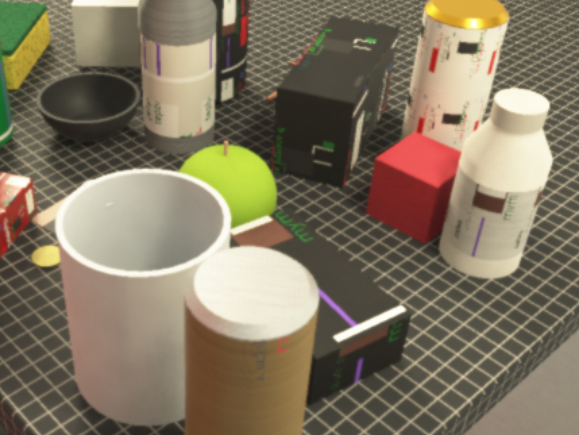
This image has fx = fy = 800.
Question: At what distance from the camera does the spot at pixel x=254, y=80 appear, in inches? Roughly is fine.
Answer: 29 in

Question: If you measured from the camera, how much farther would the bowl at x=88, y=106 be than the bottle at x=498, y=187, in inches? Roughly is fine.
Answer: 7 in

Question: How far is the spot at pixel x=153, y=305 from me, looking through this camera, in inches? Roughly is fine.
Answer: 14 in

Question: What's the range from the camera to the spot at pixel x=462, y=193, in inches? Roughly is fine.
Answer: 20 in

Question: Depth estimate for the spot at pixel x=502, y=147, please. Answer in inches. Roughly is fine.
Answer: 19 in

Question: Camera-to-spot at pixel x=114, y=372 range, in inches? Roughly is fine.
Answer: 16 in

